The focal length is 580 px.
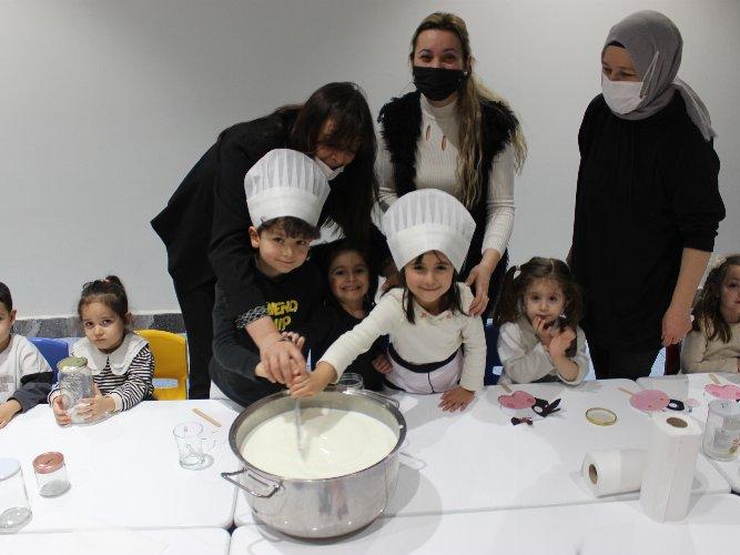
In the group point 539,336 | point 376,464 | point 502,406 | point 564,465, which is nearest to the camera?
point 376,464

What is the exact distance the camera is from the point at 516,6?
3.21 meters

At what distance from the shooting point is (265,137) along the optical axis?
5.08ft

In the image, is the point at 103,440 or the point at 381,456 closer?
the point at 381,456

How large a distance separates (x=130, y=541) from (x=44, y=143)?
2813 millimetres

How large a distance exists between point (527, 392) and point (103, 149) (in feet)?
9.02

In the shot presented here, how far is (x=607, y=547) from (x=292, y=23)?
2.89 m

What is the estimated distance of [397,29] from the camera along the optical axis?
10.5 ft

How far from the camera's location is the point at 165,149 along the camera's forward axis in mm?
3331

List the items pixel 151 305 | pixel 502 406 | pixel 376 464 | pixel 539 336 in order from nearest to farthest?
1. pixel 376 464
2. pixel 502 406
3. pixel 539 336
4. pixel 151 305

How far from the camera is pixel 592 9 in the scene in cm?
329

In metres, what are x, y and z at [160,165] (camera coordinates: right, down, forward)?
(-1.21, -0.64, 3.36)

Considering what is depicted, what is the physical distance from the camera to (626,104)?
5.66ft

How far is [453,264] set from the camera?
1.54 m

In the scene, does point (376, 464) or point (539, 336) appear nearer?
point (376, 464)

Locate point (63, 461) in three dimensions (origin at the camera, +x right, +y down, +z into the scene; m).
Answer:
(-0.68, 0.41, 1.29)

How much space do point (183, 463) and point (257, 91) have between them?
2.42 meters

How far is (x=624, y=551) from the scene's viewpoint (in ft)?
3.65

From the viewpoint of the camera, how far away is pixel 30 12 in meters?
3.00

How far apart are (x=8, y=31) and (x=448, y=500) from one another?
10.6ft

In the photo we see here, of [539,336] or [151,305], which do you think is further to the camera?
[151,305]

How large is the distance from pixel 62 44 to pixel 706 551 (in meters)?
3.46

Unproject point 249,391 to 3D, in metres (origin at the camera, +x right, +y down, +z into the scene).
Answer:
(-0.32, 0.30, 1.55)
